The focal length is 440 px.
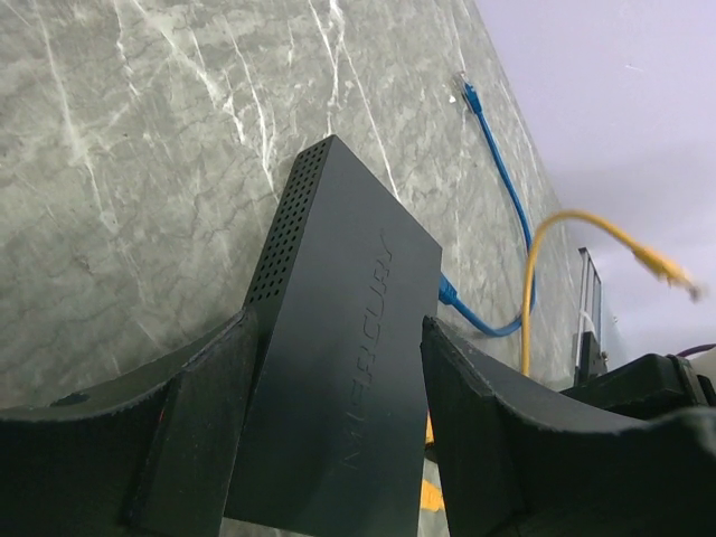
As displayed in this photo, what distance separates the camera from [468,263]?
13.56 inches

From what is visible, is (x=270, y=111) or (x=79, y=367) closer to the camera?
(x=79, y=367)

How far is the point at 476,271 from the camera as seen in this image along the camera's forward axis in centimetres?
35.4

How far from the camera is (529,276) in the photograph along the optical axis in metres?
0.434

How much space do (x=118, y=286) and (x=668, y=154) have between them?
68.6 centimetres

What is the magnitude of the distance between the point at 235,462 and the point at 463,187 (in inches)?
12.08

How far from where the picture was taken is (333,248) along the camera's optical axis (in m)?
0.184

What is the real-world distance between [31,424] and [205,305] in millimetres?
114

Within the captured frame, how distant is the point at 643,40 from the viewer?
0.529m

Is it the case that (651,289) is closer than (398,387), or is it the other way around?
(398,387)

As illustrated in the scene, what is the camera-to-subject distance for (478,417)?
0.267ft

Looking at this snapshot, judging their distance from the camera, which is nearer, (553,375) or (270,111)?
(270,111)

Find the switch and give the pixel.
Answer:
(337,326)

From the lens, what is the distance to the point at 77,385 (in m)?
0.123

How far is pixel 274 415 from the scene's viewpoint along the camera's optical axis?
0.464ft

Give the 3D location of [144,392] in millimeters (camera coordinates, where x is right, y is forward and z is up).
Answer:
(-39, 80, -22)

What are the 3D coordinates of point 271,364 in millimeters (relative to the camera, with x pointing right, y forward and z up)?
(-28, 146, -31)

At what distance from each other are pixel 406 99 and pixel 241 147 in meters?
0.182
